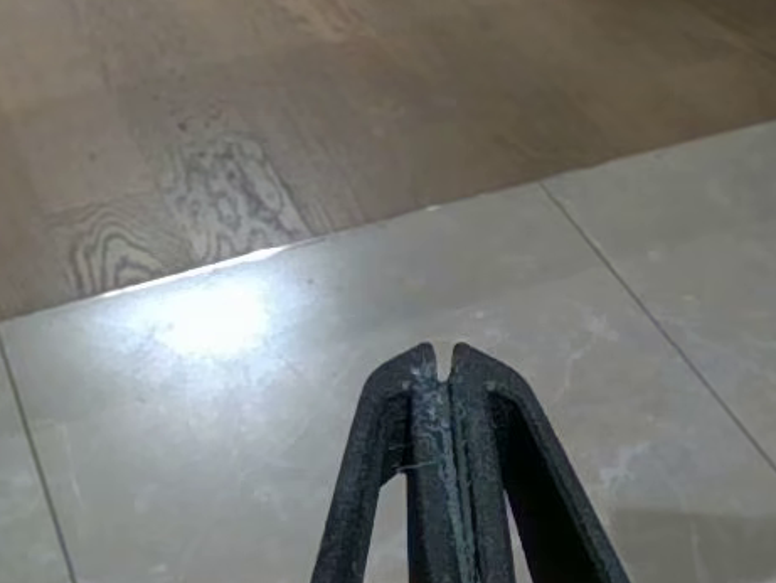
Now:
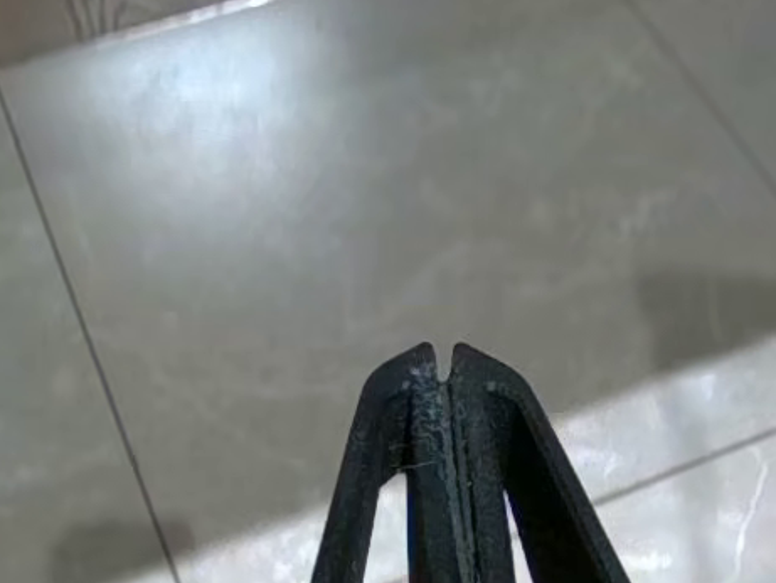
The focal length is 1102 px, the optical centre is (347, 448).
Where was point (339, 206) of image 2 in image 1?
[327, 456]
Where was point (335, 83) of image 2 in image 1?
[325, 336]
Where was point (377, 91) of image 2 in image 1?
[365, 344]
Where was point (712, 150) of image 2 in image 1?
[688, 402]
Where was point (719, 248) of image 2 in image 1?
[699, 498]
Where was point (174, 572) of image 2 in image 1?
out of view
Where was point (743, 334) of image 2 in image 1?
out of view
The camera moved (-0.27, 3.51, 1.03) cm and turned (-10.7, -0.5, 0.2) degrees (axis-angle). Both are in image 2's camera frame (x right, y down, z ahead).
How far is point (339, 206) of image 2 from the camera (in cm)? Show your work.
Same point in image 1: (327, 456)
Lens distortion: small
Corrected for the turn = (327, 456) rotated by (10.7, 0.5, -0.2) degrees = (336, 248)
Parallax in y = 248 − 206 = 42 px
Pixels from centre = 248 − 448 = -200 px
Depth = (focal length × move down − pixels from centre × move ahead) / parallax = (1102 × 3.51 − (-200) × 1.03) / 42 = (3868.02 − (-206)) / 42 = 4074.02 / 42 = 97.0 cm
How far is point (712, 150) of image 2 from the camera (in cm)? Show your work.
Same point in image 1: (688, 402)
Lens distortion: small
Corrected for the turn = (688, 402) rotated by (10.7, 0.5, -0.2) degrees = (707, 190)
Parallax in y = 190 − 150 = 40 px
Pixels from centre = 190 − 448 = -258 px
Depth = (focal length × move down − pixels from centre × move ahead) / parallax = (1102 × 3.51 − (-258) × 1.03) / 40 = (3868.02 − (-265.74)) / 40 = 4133.76 / 40 = 103.3 cm
